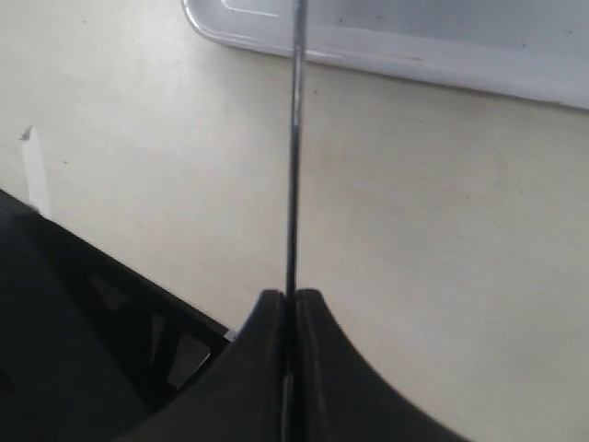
Question: Estimate how far from the lens the point at column 81, row 284 is.
Answer: Maybe 33.3 cm.

Question: Estimate how far from the lens the point at column 367, row 383 is.
Answer: Maybe 7.5 cm.

Question: Estimate how far from the lens the point at column 82, row 243 is.
Answer: Maybe 31.0 cm.

Question: Estimate how far from the lens the point at column 67, row 401 is.
Answer: Maybe 35.3 cm.

Question: Estimate how far from the lens the point at column 404, row 185 is.
Answer: Maybe 20.5 cm.

Question: Estimate how far from the lens the point at column 515, row 54 is.
Answer: Maybe 18.2 cm.

Question: Could you estimate how far the point at column 514, row 267 is from the camera?
Answer: About 18.6 cm.

Question: How far does the point at column 82, row 243 sit from the point at column 515, row 54?
Answer: The distance is about 27.8 cm.

